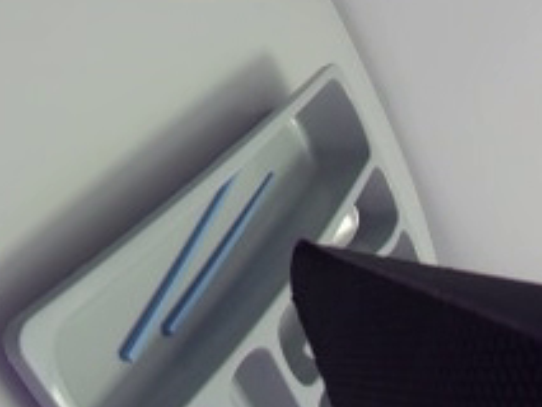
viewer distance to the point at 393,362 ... 8.0 cm.
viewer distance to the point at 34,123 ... 27.5 cm.
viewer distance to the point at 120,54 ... 34.4 cm.
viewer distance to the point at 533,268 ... 77.2 cm.
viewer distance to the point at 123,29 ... 35.2 cm.
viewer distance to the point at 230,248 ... 37.9 cm.
